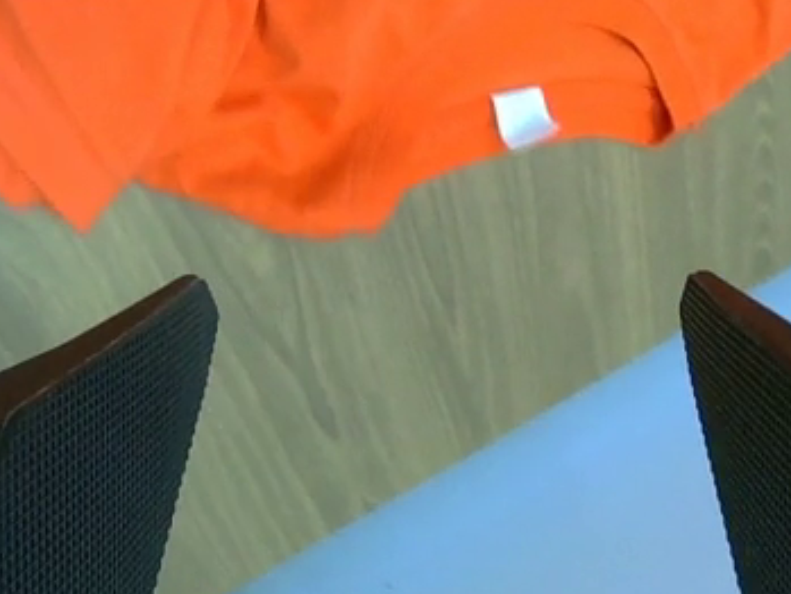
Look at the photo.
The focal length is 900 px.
### Which way should the gripper drift, left or right, to bump into the white neck tag at x=524, y=119?
right

### If the camera turned toward the white neck tag at x=524, y=119 and badly overshot, from which edge of the view would the white neck tag at x=524, y=119 leave, right or left?
left

